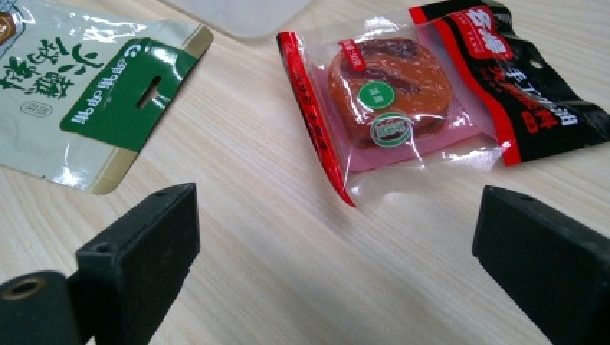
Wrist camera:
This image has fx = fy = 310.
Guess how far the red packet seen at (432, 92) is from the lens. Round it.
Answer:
About 15cm.
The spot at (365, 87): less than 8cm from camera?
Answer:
No
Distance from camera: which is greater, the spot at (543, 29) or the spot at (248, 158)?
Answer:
The spot at (543, 29) is the farther one.
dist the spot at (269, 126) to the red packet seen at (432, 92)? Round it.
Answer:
Somewhere around 8cm.
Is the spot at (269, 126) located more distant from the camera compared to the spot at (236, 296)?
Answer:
Yes
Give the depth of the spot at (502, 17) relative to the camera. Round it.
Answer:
Around 19cm.
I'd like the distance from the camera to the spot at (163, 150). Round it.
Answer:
That's 17cm.
